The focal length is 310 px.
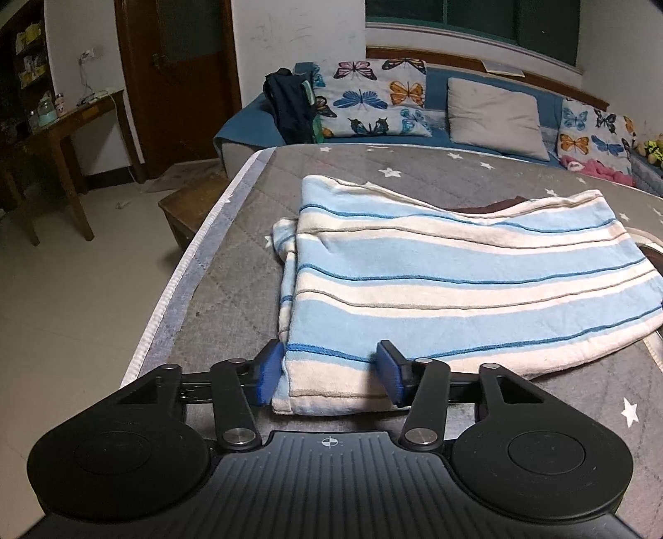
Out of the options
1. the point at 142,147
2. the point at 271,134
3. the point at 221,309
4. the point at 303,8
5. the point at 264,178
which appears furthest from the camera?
the point at 142,147

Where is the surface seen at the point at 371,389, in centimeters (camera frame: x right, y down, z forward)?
(1.8, 5.4, 13.8)

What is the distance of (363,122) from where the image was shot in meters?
1.357

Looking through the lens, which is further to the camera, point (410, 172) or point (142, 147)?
point (142, 147)

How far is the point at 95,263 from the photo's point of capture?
1.290 meters

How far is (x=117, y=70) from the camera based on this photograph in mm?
1379

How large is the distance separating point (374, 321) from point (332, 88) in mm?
1518

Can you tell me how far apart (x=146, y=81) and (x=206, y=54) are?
0.472 metres

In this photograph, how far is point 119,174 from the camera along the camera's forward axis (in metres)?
1.909

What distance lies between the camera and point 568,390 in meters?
0.151

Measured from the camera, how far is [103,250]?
4.482ft

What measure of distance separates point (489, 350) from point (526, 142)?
1.680 m

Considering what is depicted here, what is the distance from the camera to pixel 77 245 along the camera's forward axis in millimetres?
1418

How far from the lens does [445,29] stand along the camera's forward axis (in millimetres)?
1710

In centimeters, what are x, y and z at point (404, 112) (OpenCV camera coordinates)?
(36.8, -81.1, 139.0)

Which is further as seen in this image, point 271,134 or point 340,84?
point 340,84

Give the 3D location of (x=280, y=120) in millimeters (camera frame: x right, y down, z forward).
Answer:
(-197, -585, 1080)

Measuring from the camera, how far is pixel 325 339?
0.153 m

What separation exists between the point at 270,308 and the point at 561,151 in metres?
1.991

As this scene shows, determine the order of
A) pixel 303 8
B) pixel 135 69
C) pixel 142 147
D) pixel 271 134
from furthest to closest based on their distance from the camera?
1. pixel 142 147
2. pixel 135 69
3. pixel 303 8
4. pixel 271 134

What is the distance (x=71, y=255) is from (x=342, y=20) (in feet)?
6.788

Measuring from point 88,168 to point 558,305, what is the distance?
2.842 metres

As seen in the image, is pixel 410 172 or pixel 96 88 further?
pixel 96 88
